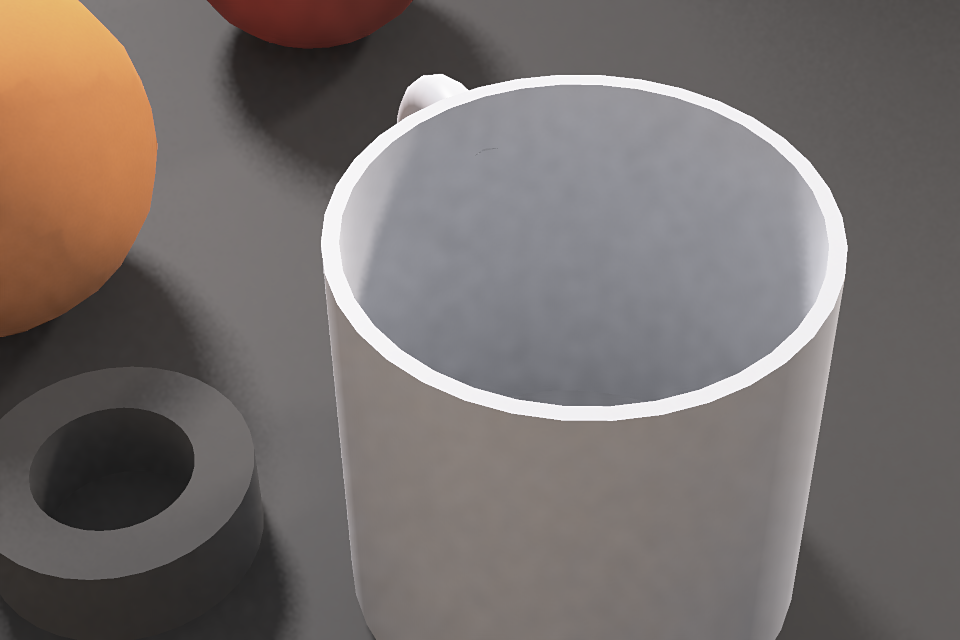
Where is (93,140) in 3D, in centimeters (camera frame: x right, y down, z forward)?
(-7.9, -3.7, 37.5)

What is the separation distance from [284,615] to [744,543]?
3.77 inches

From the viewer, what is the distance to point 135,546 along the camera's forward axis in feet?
1.129

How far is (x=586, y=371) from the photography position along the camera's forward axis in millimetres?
389

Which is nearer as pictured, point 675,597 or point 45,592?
point 675,597

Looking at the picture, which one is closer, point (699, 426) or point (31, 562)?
point (699, 426)

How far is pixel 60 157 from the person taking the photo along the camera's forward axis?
36.9cm

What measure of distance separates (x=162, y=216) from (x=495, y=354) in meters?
0.105

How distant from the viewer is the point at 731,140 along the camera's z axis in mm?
332

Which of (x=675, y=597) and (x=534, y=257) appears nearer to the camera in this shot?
(x=675, y=597)

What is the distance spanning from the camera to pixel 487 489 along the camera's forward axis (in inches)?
11.50

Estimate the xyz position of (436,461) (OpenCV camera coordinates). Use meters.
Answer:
(-0.007, 0.023, 0.294)

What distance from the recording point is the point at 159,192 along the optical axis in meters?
0.449

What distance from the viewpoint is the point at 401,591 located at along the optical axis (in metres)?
0.327

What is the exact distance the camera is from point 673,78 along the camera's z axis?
1.573ft

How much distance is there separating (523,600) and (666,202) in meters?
0.086

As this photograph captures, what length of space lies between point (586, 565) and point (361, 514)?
4.8 centimetres
